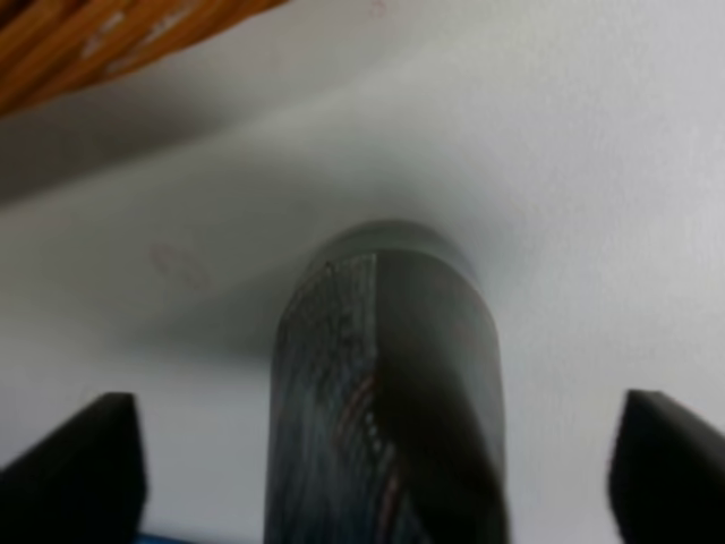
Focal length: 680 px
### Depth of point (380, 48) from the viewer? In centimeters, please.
Around 15.8 cm.

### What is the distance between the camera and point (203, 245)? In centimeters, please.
That's 17.7 cm.

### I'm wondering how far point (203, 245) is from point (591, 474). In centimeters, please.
Just about 12.2 cm.

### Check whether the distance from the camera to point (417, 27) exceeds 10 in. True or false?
False

